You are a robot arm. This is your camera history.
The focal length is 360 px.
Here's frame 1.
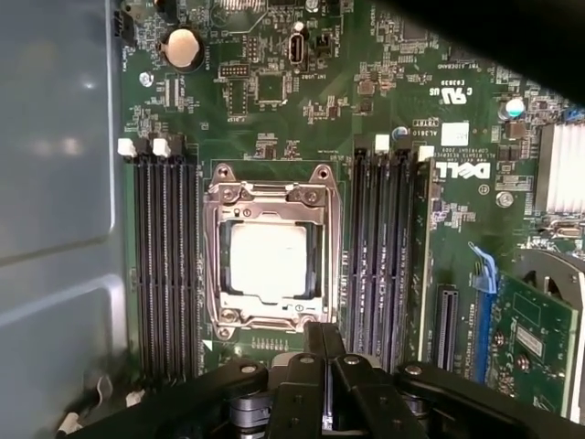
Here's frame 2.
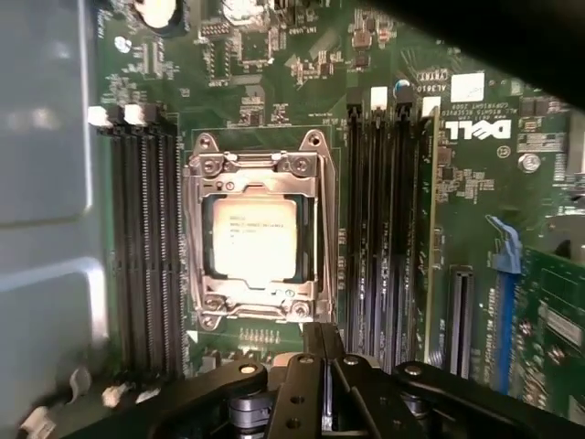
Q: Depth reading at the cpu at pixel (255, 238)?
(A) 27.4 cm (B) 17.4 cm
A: B
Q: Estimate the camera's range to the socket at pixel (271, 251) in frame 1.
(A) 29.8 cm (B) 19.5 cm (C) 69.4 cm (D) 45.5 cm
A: B
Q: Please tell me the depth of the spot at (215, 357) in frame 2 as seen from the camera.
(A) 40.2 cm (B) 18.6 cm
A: B
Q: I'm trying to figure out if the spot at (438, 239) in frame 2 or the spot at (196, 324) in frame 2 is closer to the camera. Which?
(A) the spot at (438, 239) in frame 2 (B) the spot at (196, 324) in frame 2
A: A
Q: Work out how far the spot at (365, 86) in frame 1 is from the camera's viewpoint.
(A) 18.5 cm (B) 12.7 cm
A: A
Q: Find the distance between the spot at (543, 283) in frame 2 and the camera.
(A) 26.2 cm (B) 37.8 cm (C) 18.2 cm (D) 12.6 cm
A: D
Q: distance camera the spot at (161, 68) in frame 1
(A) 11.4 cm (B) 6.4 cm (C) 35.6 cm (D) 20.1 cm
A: D
